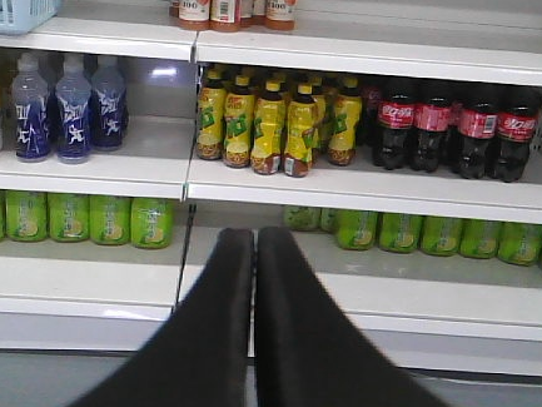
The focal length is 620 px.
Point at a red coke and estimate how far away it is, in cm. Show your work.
Location: (398, 105)
Opposite edges: (377, 121), (412, 125)
Size in the image = sqrt((412 - 377)^2 + (125 - 121)^2) = 35 px
Physical size: about 7.8 cm
Distance from the camera = focal length * physical size / size in the image = 620 * 7.8 / 35 = 138.2 cm
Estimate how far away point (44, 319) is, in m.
1.344
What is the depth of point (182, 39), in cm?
121.5
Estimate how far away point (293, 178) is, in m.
1.349
